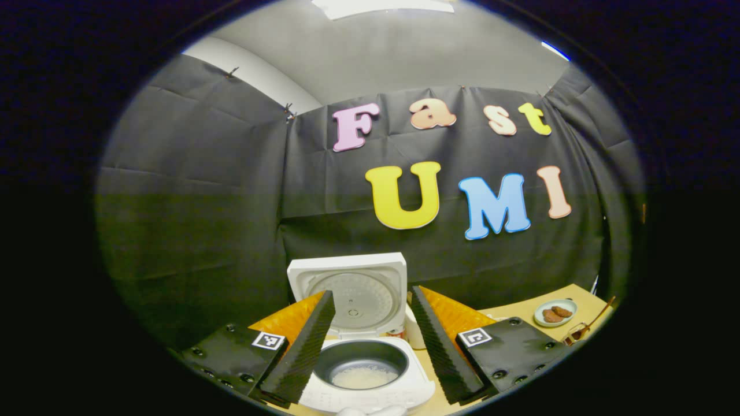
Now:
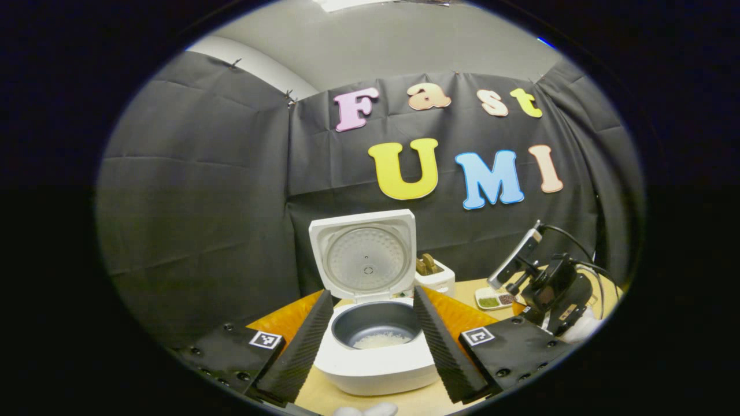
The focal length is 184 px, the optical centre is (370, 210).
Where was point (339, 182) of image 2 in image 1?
[333, 207]
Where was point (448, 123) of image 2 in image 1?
[453, 144]
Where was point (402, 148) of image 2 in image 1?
[401, 172]
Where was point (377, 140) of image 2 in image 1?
[376, 163]
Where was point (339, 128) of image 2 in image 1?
[336, 148]
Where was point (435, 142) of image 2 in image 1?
[437, 166]
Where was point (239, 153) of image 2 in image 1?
[231, 172]
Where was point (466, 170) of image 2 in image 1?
[470, 197]
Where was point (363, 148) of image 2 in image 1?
[361, 171]
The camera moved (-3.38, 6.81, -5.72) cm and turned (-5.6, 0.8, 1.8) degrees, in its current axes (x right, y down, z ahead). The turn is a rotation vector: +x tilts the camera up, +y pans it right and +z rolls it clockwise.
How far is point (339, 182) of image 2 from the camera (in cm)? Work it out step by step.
Match in image 1: (333, 207)
Lens distortion: small
Corrected for the turn = (333, 207) rotated by (5.6, -0.8, -1.8) degrees = (330, 190)
Shift in x = 330 − 339 = -9 px, too small to triangulate
Depth by eye ≈ 100.8 cm
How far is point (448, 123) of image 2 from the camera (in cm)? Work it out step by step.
Match in image 1: (453, 144)
Lens distortion: too large to triangulate
Depth by eye ≈ 85.0 cm
